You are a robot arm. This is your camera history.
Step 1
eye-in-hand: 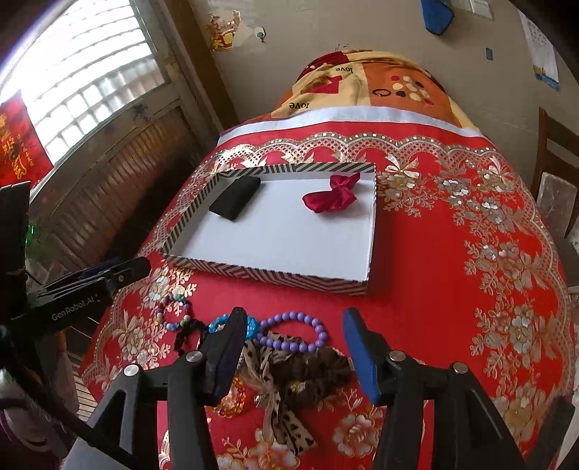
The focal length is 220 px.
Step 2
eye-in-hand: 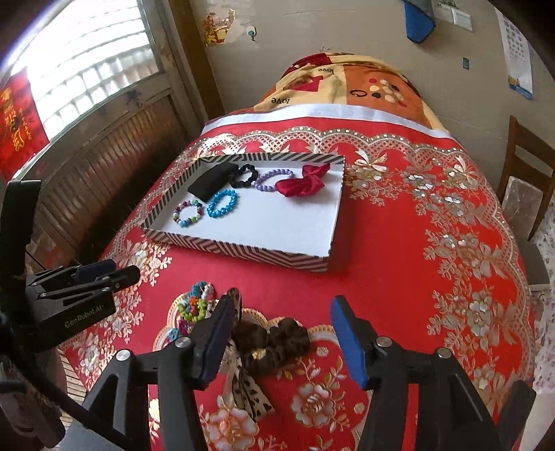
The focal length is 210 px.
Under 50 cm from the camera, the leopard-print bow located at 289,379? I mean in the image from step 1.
yes

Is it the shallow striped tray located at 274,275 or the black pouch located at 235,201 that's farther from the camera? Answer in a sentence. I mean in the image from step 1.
Of the pair the shallow striped tray located at 274,275 and the black pouch located at 235,201, the one farther out is the black pouch.

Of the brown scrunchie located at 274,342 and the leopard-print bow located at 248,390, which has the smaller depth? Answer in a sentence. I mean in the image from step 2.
Between the brown scrunchie located at 274,342 and the leopard-print bow located at 248,390, the one that comes first in depth is the leopard-print bow.

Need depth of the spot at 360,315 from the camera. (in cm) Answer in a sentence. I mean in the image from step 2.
The camera's distance to the spot at 360,315 comes out to 21.7 cm.

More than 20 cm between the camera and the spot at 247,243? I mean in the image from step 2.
yes

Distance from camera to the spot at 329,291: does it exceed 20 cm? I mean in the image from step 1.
yes

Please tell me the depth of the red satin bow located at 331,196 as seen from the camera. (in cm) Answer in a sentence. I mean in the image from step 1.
From the lens, the red satin bow located at 331,196 is about 32.2 cm away.

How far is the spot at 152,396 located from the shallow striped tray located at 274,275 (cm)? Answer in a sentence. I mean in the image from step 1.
The actual distance between the spot at 152,396 and the shallow striped tray located at 274,275 is close to 20.2 cm.

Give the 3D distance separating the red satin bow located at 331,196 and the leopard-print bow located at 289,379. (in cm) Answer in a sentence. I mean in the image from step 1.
The direct distance between the red satin bow located at 331,196 and the leopard-print bow located at 289,379 works out to 25.2 cm.

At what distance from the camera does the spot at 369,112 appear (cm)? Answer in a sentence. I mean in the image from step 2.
Relative to the camera, the spot at 369,112 sits at a depth of 40.4 cm.

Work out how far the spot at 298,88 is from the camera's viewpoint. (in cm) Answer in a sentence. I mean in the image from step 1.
From where the picture was taken, the spot at 298,88 is about 55.1 cm away.

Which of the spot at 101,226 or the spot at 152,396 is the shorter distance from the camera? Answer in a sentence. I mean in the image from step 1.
Looking at the spot at 101,226 and the spot at 152,396, the camera sits closer to the spot at 152,396.

